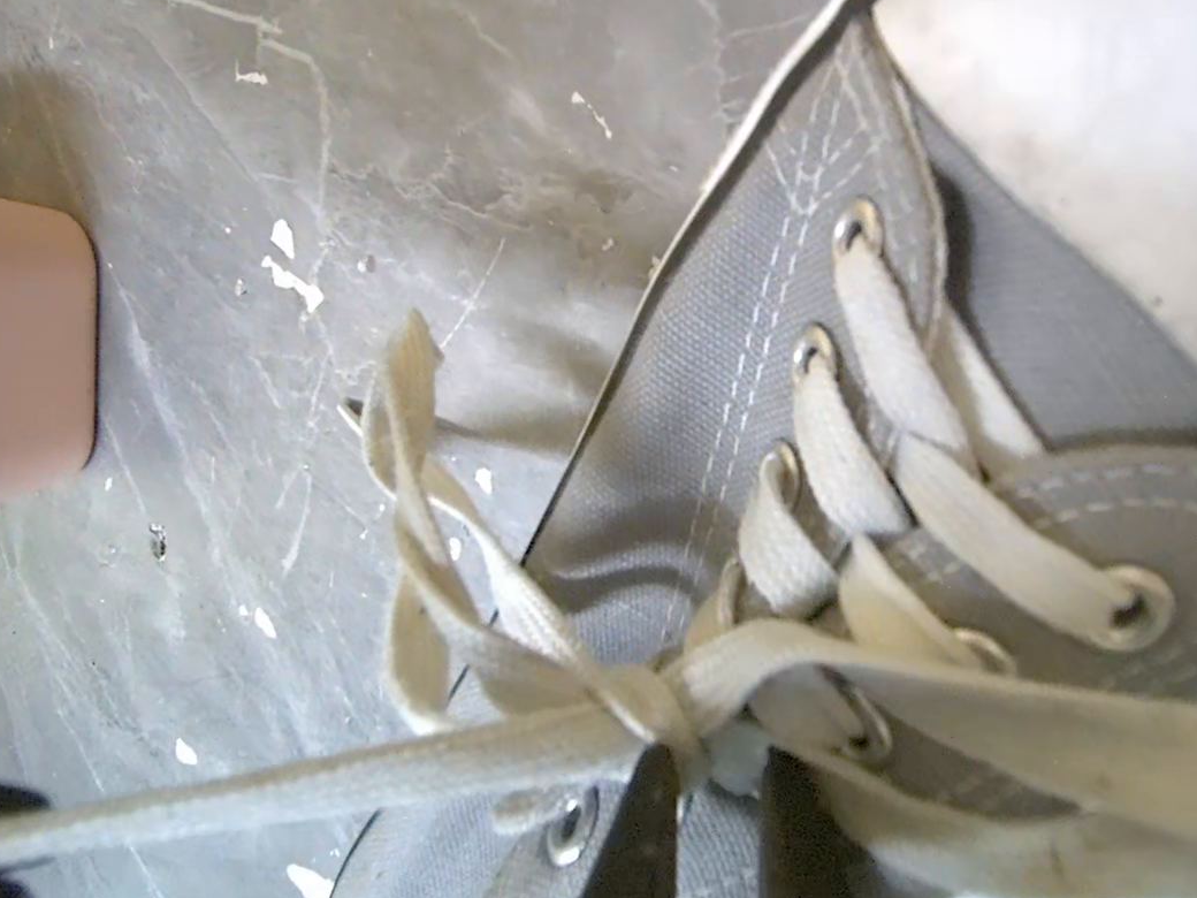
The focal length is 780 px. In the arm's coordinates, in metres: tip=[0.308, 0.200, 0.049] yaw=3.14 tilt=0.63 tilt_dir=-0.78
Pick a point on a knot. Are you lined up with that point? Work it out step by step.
Knot: at (656, 702)
Where the gripper would land if lowered vertically: (711, 787)
Gap right in the picture ~ -0.003 m
Gap up in the picture ~ 0.012 m
Picture right, in the arm's axes = (cos(yaw), sin(yaw)) = (cos(3.14), sin(3.14)) = (-1.000, 0.002)
Picture up, in the arm's axes = (-sin(yaw), cos(yaw)) = (-0.002, -1.000)
Move = gap right * picture right + gap up * picture up = -0.003 * (-1.000, 0.002) + 0.012 * (-0.002, -1.000) = (0.003, -0.012) m
New position = tip + move = (0.308, 0.200) + (0.003, -0.012) = (0.311, 0.188) m
Distance to move = sqrt(0.003**2 + (-0.012)**2) = 0.012 m
Lined up (within 0.02 m)? 0.012 < 0.02, so yes
